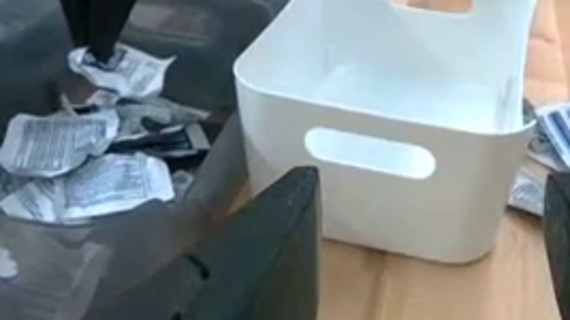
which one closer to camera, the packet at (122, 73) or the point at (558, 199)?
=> point at (558, 199)
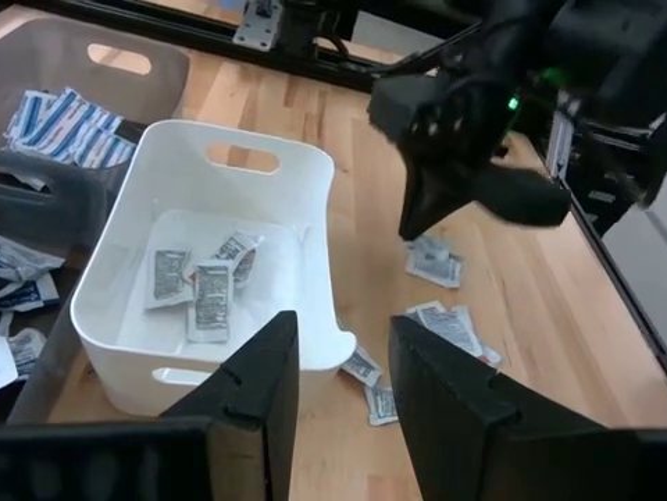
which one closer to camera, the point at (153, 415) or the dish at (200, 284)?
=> point at (153, 415)
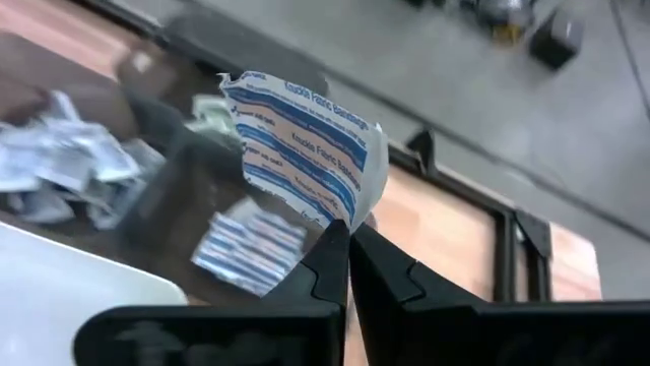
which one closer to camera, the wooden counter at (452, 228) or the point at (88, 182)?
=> point at (88, 182)
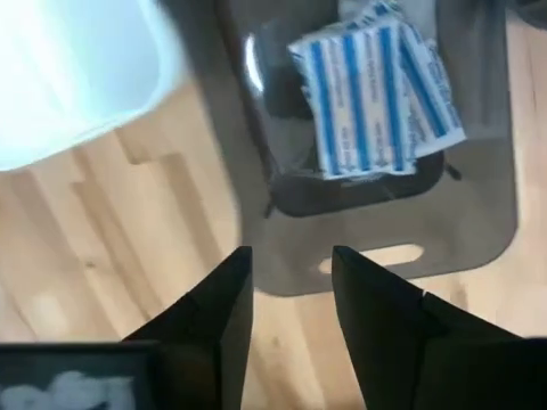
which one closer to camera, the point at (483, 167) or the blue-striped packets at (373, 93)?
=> blue-striped packets at (373, 93)
